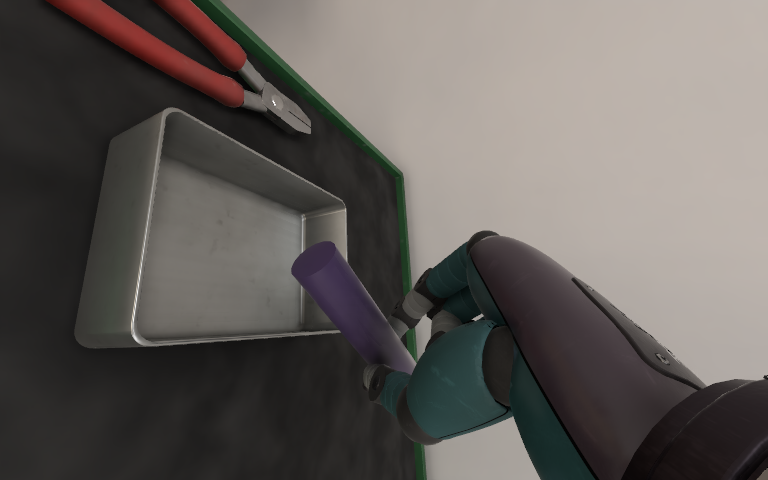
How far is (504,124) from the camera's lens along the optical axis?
438 mm

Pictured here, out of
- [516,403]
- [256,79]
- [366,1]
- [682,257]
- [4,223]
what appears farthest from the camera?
[366,1]

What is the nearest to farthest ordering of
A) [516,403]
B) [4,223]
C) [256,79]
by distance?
[516,403]
[4,223]
[256,79]

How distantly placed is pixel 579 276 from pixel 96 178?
41.9 centimetres

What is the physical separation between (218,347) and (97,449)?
0.06 metres

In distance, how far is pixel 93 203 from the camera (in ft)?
0.48

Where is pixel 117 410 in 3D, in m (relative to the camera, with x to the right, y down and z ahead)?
(-0.117, 0.075, 0.142)

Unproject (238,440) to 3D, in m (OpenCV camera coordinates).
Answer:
(-0.086, 0.118, 0.191)

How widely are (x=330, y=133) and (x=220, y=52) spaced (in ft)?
0.45

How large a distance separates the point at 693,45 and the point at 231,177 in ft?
1.64

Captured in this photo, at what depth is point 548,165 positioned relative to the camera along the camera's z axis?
0.40 m

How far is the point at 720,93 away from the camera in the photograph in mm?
340

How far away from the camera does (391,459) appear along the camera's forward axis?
13.55 inches

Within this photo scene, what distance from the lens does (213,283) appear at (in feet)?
0.62

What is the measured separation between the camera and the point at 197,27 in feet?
0.65

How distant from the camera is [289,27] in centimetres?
69.5

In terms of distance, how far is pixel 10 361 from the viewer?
116 millimetres

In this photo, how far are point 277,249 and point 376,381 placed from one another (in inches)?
5.13

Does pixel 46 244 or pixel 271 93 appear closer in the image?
pixel 46 244

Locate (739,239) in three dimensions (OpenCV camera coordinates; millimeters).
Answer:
(342, 0, 311)

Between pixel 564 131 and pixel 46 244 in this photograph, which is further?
pixel 564 131

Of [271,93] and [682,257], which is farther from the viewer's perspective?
[682,257]

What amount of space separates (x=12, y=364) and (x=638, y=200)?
1.588ft
